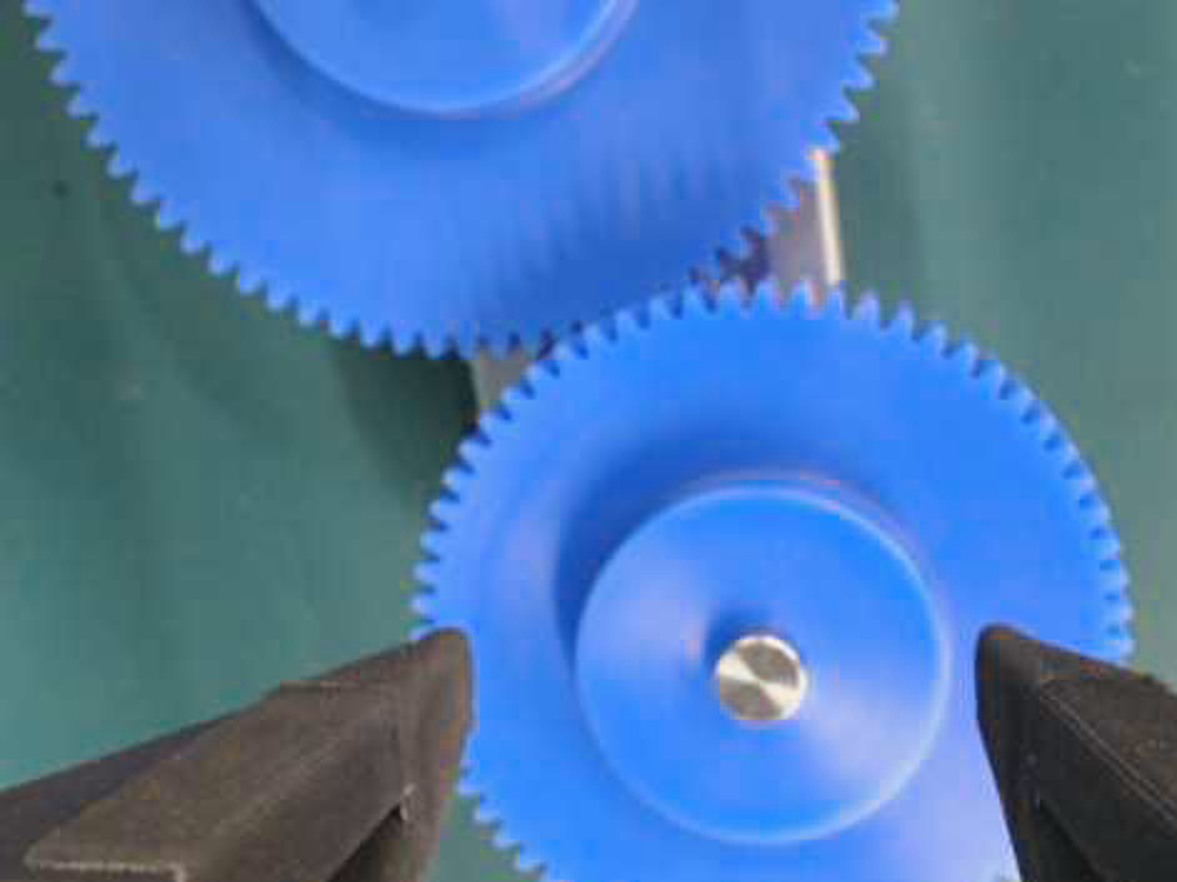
width of the shaft at (x=763, y=678) = 1.2 centimeters
the small gear at (x=770, y=628) observed depth = 21.9 centimeters
